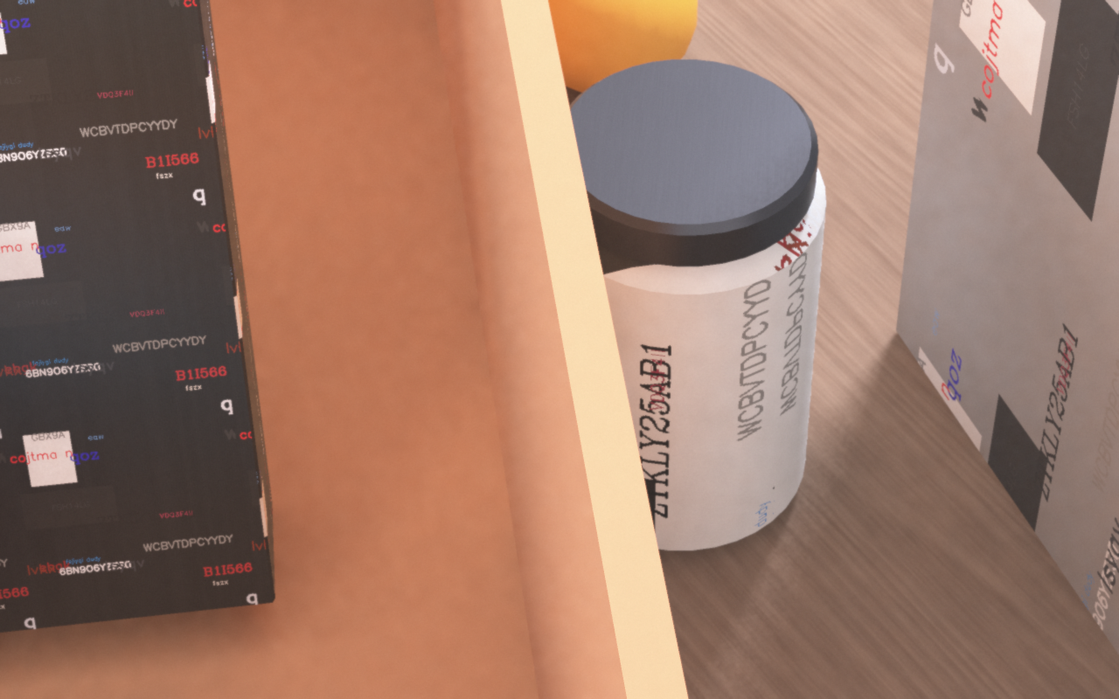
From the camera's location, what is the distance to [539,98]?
1.767 ft

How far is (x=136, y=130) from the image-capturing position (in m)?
0.634

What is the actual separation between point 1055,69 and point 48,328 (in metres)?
0.265

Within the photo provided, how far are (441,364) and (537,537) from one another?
163 mm

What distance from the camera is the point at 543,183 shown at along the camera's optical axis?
0.520 metres

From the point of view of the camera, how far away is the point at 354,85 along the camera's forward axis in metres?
0.878

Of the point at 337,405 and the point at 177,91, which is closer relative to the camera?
the point at 177,91

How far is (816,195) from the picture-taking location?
0.676m

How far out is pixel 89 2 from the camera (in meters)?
0.617

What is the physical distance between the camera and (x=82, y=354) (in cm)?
65.9

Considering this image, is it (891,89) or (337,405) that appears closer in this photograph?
(337,405)

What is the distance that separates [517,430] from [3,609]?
0.149 meters

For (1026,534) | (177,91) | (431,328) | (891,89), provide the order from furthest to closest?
(891,89)
(431,328)
(1026,534)
(177,91)

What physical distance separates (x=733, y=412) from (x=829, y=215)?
16.1cm

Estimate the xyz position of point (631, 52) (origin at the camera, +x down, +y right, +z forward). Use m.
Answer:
(-0.098, 0.024, 0.842)

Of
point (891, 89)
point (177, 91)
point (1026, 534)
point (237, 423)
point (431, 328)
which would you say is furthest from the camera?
point (891, 89)

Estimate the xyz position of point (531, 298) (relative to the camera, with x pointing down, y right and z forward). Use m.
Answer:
(-0.011, -0.006, 0.561)

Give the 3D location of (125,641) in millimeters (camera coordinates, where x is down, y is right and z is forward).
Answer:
(82, -121, 713)

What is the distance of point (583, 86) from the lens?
856mm

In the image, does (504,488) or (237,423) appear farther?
(504,488)

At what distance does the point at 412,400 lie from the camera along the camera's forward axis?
77.5 cm

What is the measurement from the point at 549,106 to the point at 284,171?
12.75 inches

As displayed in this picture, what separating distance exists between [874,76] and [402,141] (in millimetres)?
165
